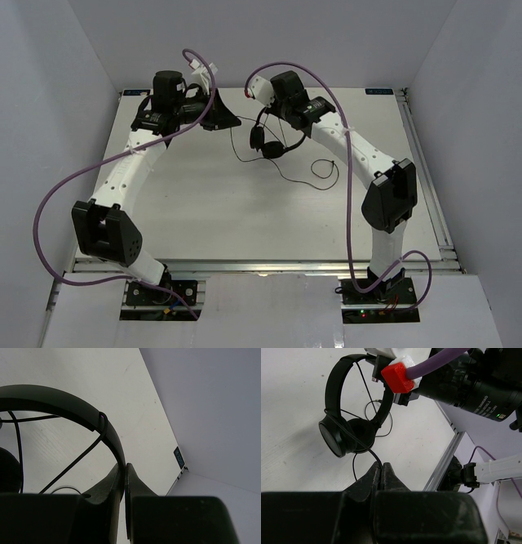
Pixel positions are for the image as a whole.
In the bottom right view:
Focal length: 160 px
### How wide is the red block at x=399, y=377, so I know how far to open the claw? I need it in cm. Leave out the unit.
1.4

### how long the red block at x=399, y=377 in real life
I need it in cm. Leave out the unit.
2.1

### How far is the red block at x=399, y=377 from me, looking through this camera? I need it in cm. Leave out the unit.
10.6

